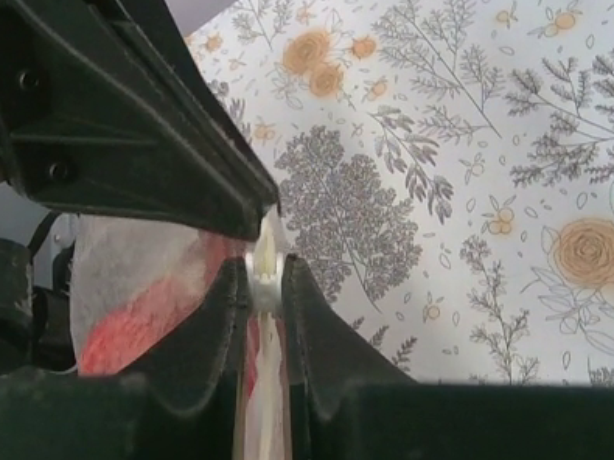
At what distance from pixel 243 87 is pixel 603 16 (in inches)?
11.24

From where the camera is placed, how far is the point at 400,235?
0.402 m

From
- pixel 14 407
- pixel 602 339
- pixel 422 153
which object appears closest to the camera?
pixel 14 407

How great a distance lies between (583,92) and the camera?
0.372 metres

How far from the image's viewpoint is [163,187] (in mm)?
166

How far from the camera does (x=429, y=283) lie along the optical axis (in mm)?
380

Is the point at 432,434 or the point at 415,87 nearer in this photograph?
the point at 432,434

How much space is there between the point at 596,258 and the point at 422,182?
11.6cm

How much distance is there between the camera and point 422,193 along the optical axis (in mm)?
404

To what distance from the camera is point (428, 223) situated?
39.5 centimetres

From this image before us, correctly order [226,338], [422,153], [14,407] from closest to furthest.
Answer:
[14,407] → [226,338] → [422,153]

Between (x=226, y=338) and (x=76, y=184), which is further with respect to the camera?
(x=76, y=184)

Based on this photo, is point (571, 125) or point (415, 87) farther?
point (415, 87)

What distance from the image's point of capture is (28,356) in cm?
44.2

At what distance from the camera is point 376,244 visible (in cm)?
40.8

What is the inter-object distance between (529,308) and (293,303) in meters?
0.266

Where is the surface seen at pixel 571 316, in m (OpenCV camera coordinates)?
(0.140, 0.045, 0.333)

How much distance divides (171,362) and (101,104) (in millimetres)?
101

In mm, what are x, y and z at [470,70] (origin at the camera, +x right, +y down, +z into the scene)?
(112, -109, 418)

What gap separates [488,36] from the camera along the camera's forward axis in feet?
1.380

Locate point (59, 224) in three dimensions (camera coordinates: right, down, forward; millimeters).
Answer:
(-243, -5, 587)

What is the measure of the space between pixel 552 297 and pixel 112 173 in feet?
0.844

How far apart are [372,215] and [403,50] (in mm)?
133
